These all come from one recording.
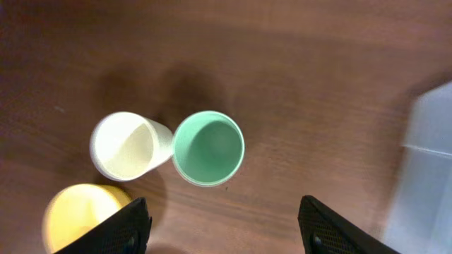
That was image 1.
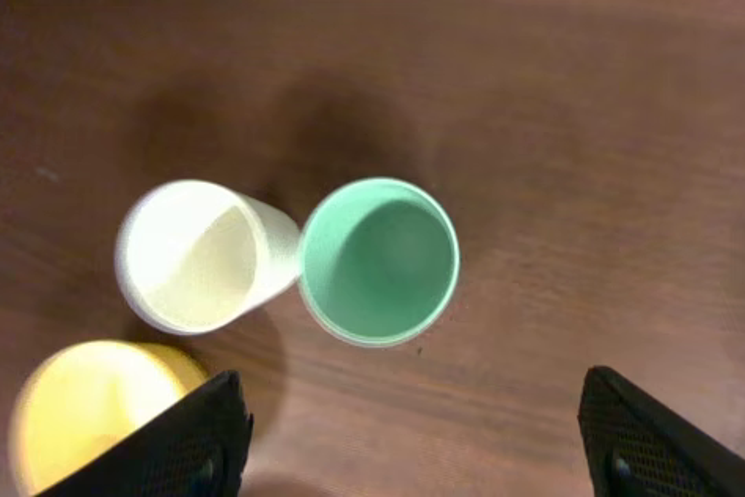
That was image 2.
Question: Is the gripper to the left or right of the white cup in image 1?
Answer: right

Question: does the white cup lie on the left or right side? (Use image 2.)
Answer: left

